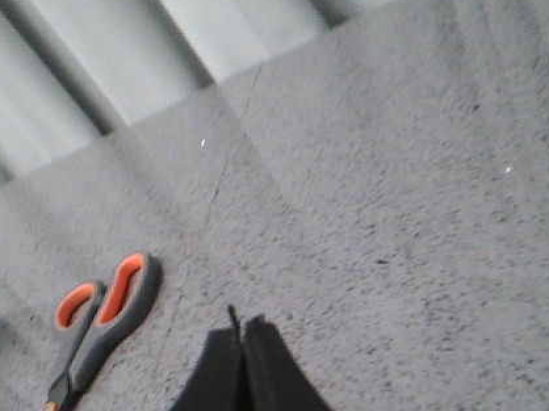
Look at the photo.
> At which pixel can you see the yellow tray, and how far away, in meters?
can't see any yellow tray
